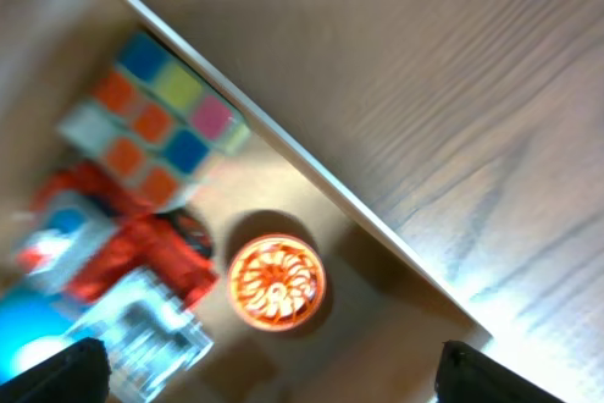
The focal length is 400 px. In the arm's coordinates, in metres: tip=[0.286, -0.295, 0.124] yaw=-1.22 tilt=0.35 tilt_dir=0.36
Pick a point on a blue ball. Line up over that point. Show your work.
Blue ball: at (14, 340)
Spot straight below the gripper: (266, 260)
Error right in the picture ≈ -0.116 m
Error up in the picture ≈ -0.031 m
Picture right, in the arm's axes = (cos(yaw), sin(yaw)) = (cos(-1.22), sin(-1.22)) = (0.344, -0.939)
Picture up, in the arm's axes = (-sin(yaw), cos(yaw)) = (0.939, 0.344)
Move = error right × picture right + error up × picture up = -0.116 × (0.344, -0.939) + (-0.031) × (0.939, 0.344) = (-0.069, 0.098) m
New position = tip + move = (0.286, -0.295) + (-0.069, 0.098) = (0.217, -0.197) m
Length of the move = √((-0.069)² + 0.098²) = 0.120 m
Lined up to begin with (within 0.02 m)? 0.120 ≥ 0.02, so no
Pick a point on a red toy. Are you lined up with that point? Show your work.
Red toy: at (136, 250)
Spot straight below the gripper: (266, 260)
Error right in the picture ≈ -0.055 m
Error up in the picture ≈ 0.012 m
Picture right, in the arm's axes = (cos(yaw), sin(yaw)) = (cos(-1.22), sin(-1.22)) = (0.344, -0.939)
Picture up, in the arm's axes = (-sin(yaw), cos(yaw)) = (0.939, 0.344)
Move = error right × picture right + error up × picture up = -0.055 × (0.344, -0.939) + 0.012 × (0.939, 0.344) = (-0.008, 0.056) m
New position = tip + move = (0.286, -0.295) + (-0.008, 0.056) = (0.278, -0.239) m
Length of the move = √((-0.008)² + 0.056²) = 0.057 m
Lined up (within 0.02 m)? 0.057 ≥ 0.02, so no
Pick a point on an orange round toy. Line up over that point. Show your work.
Orange round toy: at (277, 285)
Spot straight below the gripper: (266, 260)
Error right in the picture ≈ 0.007 m
Error up in the picture ≈ -0.013 m
Picture right, in the arm's axes = (cos(yaw), sin(yaw)) = (cos(-1.22), sin(-1.22)) = (0.344, -0.939)
Picture up, in the arm's axes = (-sin(yaw), cos(yaw)) = (0.939, 0.344)
Move = error right × picture right + error up × picture up = 0.007 × (0.344, -0.939) + (-0.013) × (0.939, 0.344) = (-0.010, -0.011) m
New position = tip + move = (0.286, -0.295) + (-0.010, -0.011) = (0.276, -0.306) m
Length of the move = √((-0.010)² + (-0.011)²) = 0.015 m
Lined up to begin with (within 0.02 m)? 0.015 < 0.02, so yes
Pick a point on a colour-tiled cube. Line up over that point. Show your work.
Colour-tiled cube: at (151, 110)
Spot straight below the gripper: (266, 260)
Error right in the picture ≈ -0.048 m
Error up in the picture ≈ 0.072 m
Picture right, in the arm's axes = (cos(yaw), sin(yaw)) = (cos(-1.22), sin(-1.22)) = (0.344, -0.939)
Picture up, in the arm's axes = (-sin(yaw), cos(yaw)) = (0.939, 0.344)
Move = error right × picture right + error up × picture up = -0.048 × (0.344, -0.939) + 0.072 × (0.939, 0.344) = (0.051, 0.070) m
New position = tip + move = (0.286, -0.295) + (0.051, 0.070) = (0.337, -0.225) m
Length of the move = √(0.051² + 0.070²) = 0.087 m
Lined up to begin with (within 0.02 m)? 0.087 ≥ 0.02, so no
